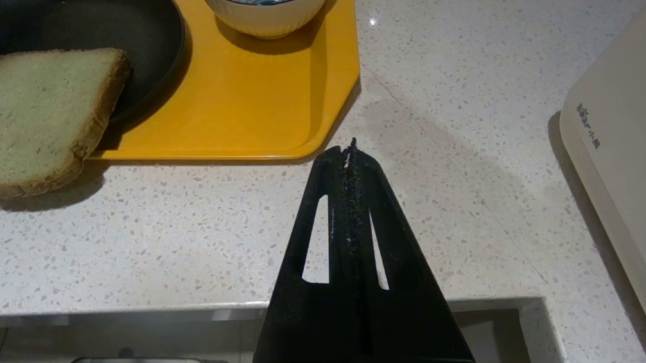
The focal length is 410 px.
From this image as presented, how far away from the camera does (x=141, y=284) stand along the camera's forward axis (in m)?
0.241

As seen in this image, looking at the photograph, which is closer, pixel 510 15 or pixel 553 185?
pixel 553 185

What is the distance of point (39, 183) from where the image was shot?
0.792 ft

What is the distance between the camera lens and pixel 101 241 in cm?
25.4

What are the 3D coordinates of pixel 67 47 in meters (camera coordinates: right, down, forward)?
(-0.210, -0.110, 0.327)

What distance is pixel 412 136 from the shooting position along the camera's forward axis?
0.992 feet

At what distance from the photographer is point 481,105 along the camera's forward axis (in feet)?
1.045

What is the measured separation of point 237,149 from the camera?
29.4 cm

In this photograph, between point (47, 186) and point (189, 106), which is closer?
point (47, 186)

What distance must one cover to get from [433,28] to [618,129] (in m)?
0.169

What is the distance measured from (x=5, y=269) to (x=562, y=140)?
1.226ft

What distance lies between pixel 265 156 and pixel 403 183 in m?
0.095

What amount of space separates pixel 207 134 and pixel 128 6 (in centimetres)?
15.2

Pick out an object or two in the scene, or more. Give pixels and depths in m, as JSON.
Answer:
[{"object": "green-faced bread", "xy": [29, 120], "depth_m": 0.265}, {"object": "black plate", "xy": [72, 15], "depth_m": 0.343}, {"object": "yellow tray", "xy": [251, 104], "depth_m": 0.312}]

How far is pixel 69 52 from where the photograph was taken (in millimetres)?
305

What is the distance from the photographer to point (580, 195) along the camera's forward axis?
284mm

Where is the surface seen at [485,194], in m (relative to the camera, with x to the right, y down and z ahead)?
(0.108, 0.008, 0.282)

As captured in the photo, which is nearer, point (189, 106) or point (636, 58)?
point (636, 58)
